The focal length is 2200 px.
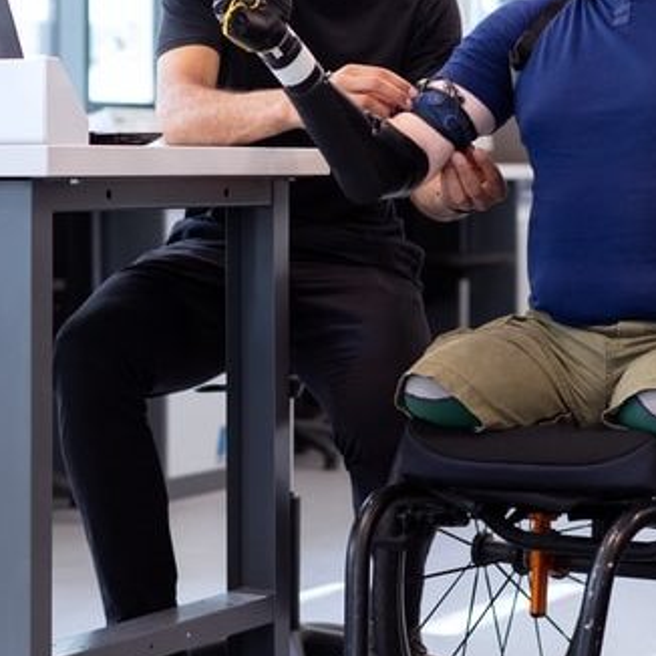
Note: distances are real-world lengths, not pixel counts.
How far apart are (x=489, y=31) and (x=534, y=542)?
0.59 metres

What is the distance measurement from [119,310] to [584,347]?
67 centimetres

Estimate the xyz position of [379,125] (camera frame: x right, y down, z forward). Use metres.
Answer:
(0.06, -0.22, 2.41)

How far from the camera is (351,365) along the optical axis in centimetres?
276

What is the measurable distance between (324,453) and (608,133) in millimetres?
3749

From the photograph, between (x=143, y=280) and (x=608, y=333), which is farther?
(x=143, y=280)

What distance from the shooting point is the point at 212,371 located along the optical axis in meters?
2.88

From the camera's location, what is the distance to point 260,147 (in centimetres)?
268

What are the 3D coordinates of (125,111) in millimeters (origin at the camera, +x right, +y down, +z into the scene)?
(-502, -537, 5448)

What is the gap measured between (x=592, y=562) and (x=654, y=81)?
52 centimetres

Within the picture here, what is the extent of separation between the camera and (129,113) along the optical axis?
207 inches

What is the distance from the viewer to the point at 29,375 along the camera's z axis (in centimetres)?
225

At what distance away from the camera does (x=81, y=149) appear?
7.34ft

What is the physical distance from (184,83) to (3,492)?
793mm

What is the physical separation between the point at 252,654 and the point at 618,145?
31.8 inches

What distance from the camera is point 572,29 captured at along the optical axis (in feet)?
7.94

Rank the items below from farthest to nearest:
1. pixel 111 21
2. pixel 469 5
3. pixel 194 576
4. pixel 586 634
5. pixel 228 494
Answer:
pixel 469 5, pixel 111 21, pixel 194 576, pixel 228 494, pixel 586 634

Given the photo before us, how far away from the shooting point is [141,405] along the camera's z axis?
9.11 ft

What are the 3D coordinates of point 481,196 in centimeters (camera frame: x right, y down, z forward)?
(18, -15, 252)

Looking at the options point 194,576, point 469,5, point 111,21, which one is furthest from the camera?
point 469,5

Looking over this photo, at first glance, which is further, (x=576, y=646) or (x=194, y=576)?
(x=194, y=576)

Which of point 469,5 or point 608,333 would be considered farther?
point 469,5

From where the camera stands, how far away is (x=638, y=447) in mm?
2191
